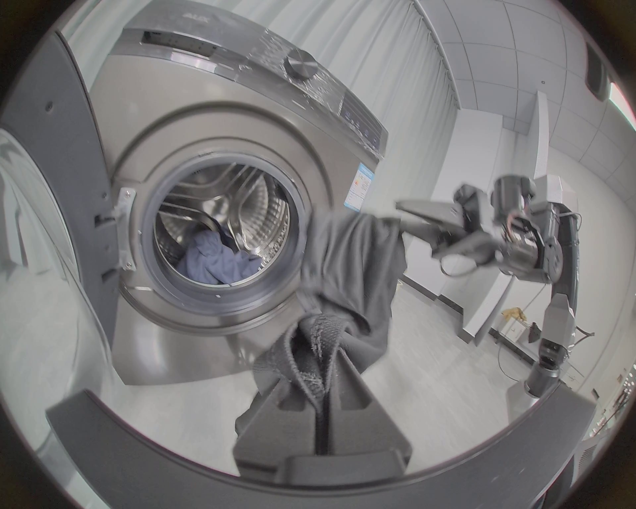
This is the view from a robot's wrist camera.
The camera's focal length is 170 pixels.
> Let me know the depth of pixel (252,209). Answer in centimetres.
57.2 centimetres
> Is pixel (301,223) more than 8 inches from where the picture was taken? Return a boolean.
true
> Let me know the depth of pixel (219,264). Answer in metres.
0.419 metres
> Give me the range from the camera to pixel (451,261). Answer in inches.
76.6 inches
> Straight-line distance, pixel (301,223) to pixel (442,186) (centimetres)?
258.2 centimetres
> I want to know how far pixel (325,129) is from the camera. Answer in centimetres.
28.0 centimetres
